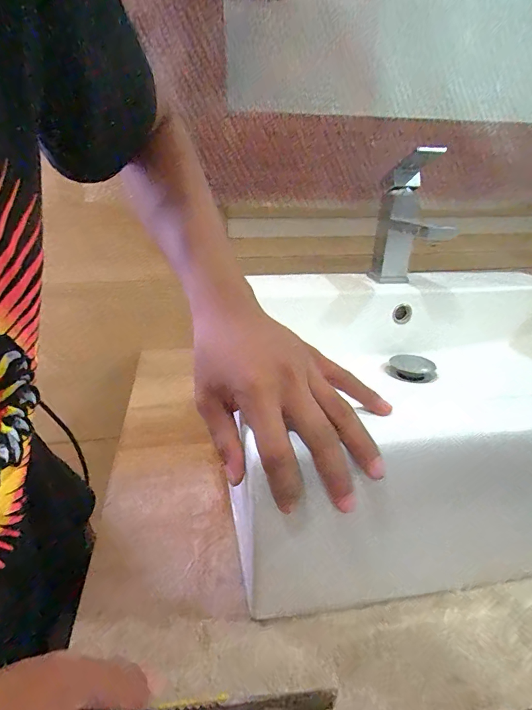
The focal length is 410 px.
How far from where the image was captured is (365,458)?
23.7 cm

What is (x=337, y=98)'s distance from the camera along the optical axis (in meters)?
0.63

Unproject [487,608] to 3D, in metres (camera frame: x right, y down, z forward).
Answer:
(0.168, 0.192, 0.311)

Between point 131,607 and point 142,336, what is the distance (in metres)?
0.52

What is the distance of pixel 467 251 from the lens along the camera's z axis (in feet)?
3.22

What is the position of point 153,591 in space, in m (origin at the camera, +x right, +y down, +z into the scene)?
(-0.086, 0.182, 0.315)

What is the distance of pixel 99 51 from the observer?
0.27 m

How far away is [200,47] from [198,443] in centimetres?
55.2

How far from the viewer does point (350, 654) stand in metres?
0.28

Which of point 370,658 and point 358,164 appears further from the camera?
point 358,164

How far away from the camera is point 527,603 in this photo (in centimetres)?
31.4

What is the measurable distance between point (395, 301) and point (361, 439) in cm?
42.3

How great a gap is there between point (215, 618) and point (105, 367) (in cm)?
53.9

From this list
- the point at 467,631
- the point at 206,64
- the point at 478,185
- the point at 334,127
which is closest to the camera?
the point at 467,631

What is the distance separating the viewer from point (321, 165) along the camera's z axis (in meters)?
0.67

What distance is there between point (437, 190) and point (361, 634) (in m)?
0.77

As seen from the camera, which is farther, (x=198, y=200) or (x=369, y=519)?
(x=198, y=200)

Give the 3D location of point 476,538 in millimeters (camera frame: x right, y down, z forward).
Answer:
(157, 137, 306)

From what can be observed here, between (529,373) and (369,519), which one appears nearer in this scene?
(369,519)

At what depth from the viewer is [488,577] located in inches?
12.59

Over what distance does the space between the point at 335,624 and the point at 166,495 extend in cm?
19.5

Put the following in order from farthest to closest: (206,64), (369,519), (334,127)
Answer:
(334,127), (206,64), (369,519)

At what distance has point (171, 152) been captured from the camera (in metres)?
0.33
